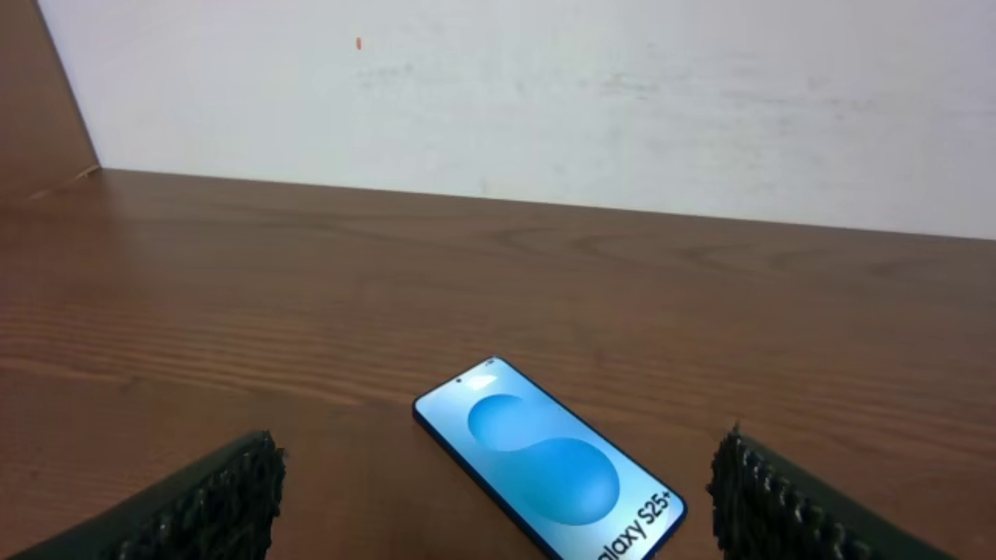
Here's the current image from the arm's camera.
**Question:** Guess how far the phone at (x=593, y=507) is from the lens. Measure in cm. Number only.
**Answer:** 26.1

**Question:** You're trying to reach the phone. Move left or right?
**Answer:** right

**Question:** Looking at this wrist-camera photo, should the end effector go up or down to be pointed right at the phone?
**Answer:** down

